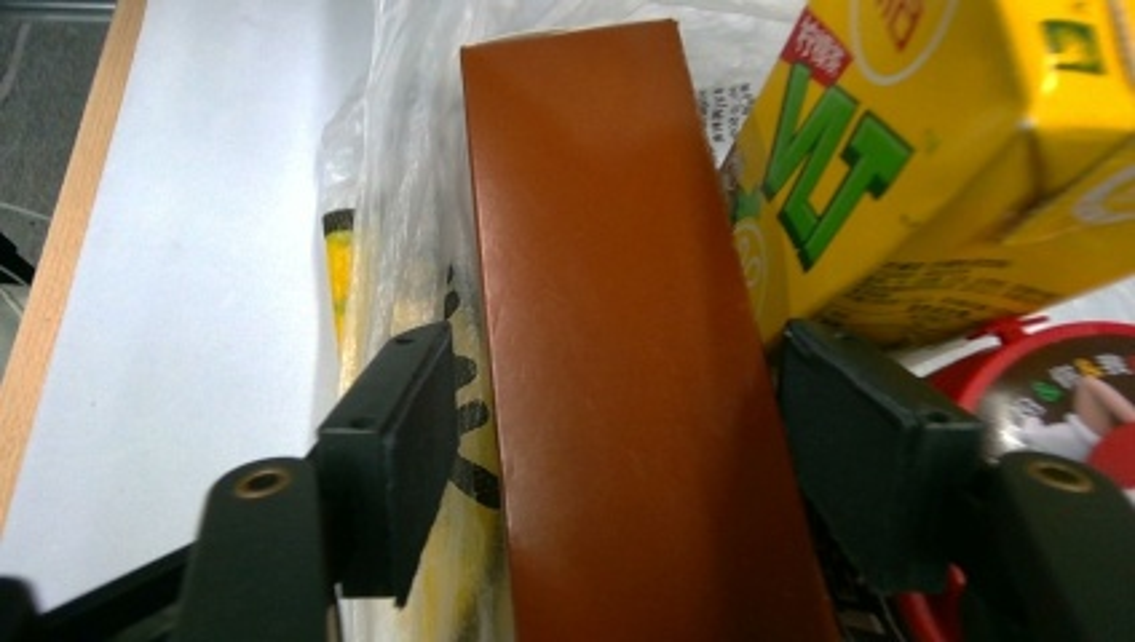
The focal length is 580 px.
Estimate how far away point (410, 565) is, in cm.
7.3
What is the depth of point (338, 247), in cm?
15.5
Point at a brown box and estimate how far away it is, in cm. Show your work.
Location: (630, 349)
Edge pixels: (494, 355), (755, 330)
Span in the image = sqrt((755 - 494)^2 + (355 - 330)^2) = 262 px
Actual span: about 4.1 cm
Depth = focal length * actual span / span in the image = 580 * 4.1 / 262 = 9.1 cm
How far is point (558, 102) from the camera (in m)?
0.103
